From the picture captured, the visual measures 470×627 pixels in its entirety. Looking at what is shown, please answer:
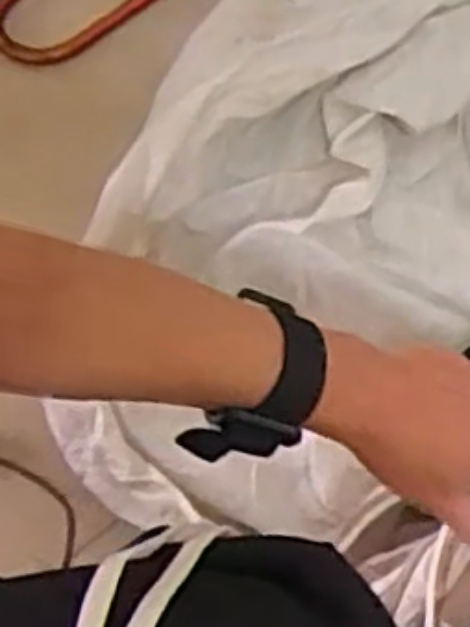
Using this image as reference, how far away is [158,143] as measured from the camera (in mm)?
814

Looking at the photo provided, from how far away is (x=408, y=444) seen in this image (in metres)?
0.464

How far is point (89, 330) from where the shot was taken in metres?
0.378

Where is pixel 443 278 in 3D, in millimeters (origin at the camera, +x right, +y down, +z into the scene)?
(165, -28, 846)

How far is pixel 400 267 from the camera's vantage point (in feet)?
2.789

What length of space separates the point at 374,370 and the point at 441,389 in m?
0.038

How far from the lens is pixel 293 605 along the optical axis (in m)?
0.366

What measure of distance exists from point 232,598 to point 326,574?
33mm

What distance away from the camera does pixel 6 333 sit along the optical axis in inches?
14.49

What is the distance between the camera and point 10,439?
83.6 cm

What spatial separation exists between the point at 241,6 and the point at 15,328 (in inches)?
24.79

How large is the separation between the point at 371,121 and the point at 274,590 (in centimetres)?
57.1

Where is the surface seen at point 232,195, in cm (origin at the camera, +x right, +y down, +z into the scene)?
(-0.2, -9.7, 88.7)

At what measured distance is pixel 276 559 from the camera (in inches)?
15.00

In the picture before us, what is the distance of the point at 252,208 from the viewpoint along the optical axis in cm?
87.8

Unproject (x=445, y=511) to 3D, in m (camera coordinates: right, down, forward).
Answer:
(0.099, 0.093, 0.506)
